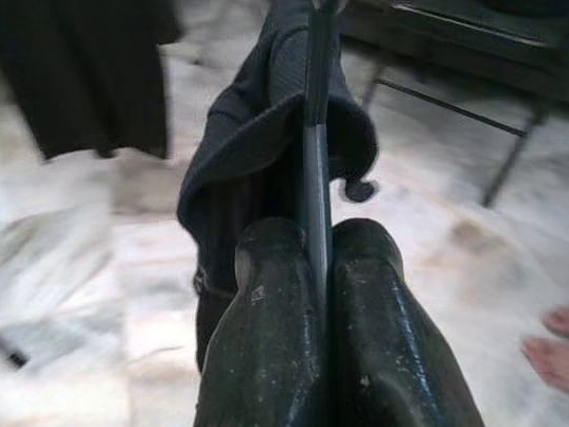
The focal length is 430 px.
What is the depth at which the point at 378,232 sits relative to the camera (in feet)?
0.290

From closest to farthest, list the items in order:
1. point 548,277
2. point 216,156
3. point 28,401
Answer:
point 216,156 < point 28,401 < point 548,277

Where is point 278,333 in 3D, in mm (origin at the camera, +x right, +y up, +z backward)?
(-1, -17, -60)

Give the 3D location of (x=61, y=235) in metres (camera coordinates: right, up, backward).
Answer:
(-0.547, -0.055, -1.052)

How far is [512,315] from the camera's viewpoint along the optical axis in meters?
0.905

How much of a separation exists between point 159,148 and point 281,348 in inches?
46.20

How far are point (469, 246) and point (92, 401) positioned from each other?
0.874 meters

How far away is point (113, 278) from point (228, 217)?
3.022ft

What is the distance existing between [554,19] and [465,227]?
47.8cm

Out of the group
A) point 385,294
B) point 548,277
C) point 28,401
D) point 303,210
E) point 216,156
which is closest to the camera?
point 385,294

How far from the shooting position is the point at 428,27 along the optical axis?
94.8cm

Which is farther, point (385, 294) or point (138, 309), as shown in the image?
point (138, 309)

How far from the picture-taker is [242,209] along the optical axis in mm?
137

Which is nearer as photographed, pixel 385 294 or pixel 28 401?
pixel 385 294

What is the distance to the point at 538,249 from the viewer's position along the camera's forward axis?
1.012 m

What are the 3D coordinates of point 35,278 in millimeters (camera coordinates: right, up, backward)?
(-568, -148, -972)

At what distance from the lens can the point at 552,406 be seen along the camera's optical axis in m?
0.798

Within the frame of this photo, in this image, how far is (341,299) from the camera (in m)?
0.069

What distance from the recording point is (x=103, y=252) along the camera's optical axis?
1.016 metres

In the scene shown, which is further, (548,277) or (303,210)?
(548,277)

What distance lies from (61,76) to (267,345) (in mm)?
1043

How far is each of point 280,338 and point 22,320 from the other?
1.032m

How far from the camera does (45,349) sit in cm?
86.2
